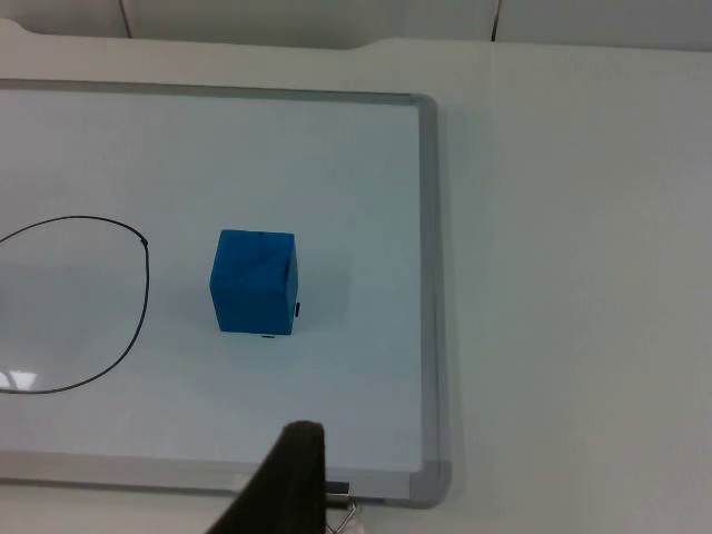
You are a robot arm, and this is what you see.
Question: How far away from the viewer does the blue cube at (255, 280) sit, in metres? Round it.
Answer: Around 0.43m.

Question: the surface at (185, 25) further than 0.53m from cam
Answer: Yes.

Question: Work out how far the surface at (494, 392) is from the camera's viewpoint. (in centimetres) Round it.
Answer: Around 44cm.

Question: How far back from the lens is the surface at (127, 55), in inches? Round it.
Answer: Around 27in.

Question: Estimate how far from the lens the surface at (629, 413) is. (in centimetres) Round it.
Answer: Around 43cm.

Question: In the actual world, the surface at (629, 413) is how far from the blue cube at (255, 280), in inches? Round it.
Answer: Around 10in.

